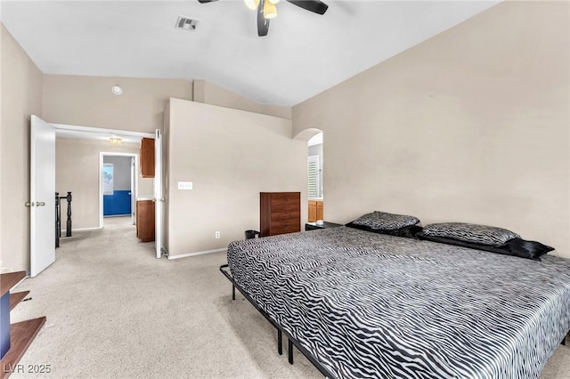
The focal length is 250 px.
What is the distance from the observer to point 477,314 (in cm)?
102

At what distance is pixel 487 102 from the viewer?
236 cm

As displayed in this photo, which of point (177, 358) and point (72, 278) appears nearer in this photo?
point (177, 358)

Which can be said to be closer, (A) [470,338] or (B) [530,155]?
(A) [470,338]

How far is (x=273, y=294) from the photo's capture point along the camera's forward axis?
5.06ft

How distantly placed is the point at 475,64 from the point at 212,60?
337cm

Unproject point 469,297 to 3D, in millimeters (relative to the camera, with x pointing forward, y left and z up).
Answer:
(1176, -884, -518)

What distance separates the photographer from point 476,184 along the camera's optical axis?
243 centimetres

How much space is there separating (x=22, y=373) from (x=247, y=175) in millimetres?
3442

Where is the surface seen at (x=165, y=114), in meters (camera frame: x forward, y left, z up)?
(4.23, 2.06, 1.29)

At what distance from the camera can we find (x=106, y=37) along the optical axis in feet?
10.2

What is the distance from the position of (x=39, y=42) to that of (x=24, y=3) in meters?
0.78

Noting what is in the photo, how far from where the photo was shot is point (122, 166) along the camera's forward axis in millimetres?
9344

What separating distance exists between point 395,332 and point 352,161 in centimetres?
305

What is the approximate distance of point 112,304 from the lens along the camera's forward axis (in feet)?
7.67

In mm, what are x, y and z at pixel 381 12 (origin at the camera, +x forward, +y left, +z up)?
(2494, -981, 1804)

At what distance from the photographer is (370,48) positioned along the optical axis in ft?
10.1

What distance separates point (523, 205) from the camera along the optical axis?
215cm

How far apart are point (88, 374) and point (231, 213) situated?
2979 millimetres

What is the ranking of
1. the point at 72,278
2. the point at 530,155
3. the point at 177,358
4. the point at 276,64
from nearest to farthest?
the point at 177,358
the point at 530,155
the point at 72,278
the point at 276,64

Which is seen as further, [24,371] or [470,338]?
[24,371]

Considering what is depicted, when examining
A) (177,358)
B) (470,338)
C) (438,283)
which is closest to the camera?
(470,338)

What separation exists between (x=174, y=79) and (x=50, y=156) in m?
2.23
